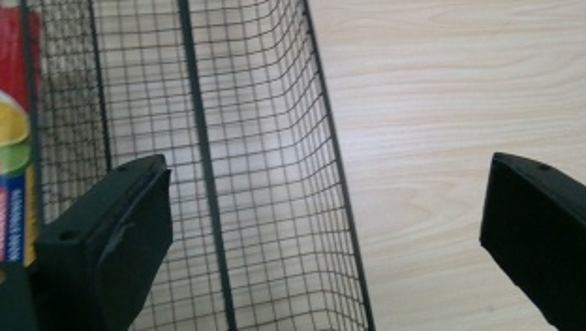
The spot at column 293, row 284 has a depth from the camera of 0.324 m.
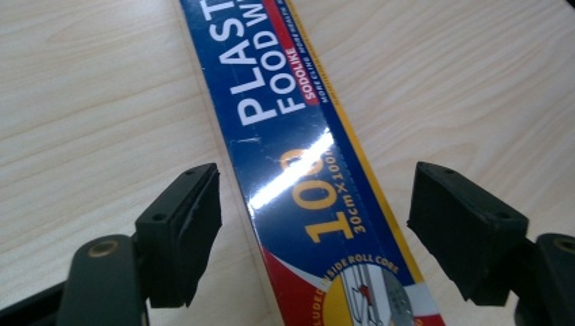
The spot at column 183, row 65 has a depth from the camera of 0.173 m.
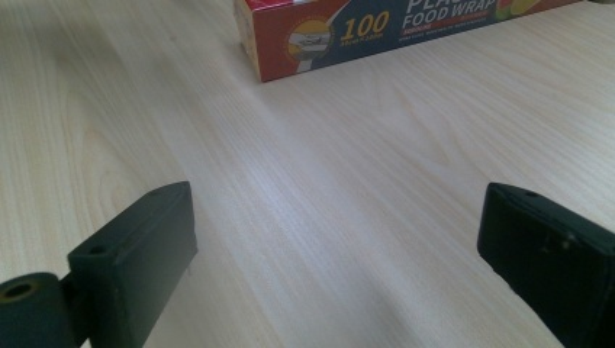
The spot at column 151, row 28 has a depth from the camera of 0.252 m.
